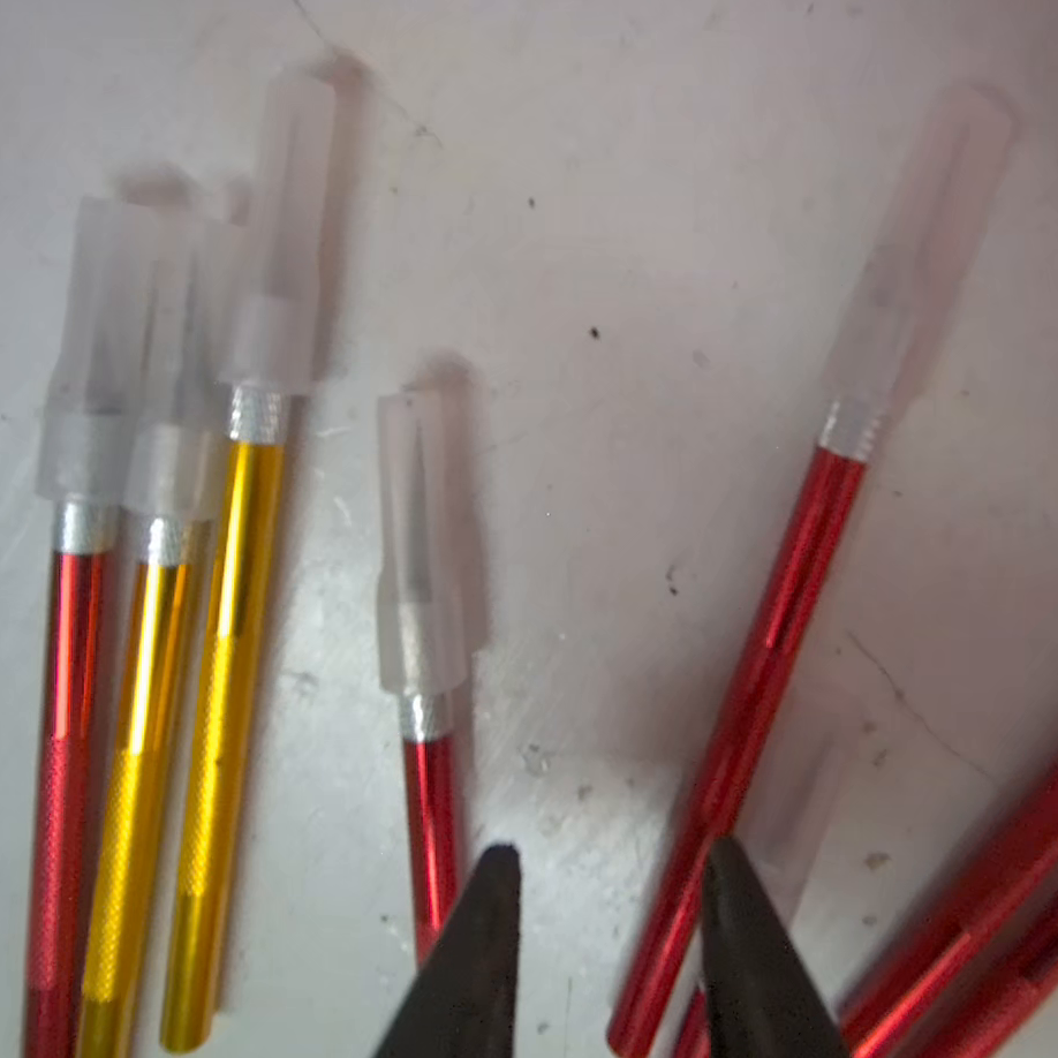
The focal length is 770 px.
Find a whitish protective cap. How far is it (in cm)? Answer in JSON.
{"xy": [113, 235], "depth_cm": 11.6}
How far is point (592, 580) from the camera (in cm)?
11.9
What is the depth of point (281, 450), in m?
0.118
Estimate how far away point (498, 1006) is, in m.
0.077
